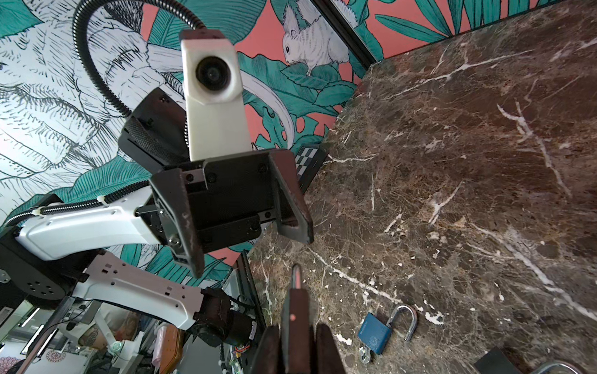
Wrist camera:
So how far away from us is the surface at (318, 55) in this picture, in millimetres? It's roughly 767 mm from the lens.
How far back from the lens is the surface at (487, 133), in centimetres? Somewhere near 34.8 cm.
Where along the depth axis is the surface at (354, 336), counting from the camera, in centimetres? It's roughly 33.5 cm from the lens.
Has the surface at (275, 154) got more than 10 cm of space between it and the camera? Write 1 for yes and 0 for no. 1
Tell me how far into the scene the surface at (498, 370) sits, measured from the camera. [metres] It's roughly 0.205 m from the lens.
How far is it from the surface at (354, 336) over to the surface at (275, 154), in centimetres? Just about 29.0 cm.
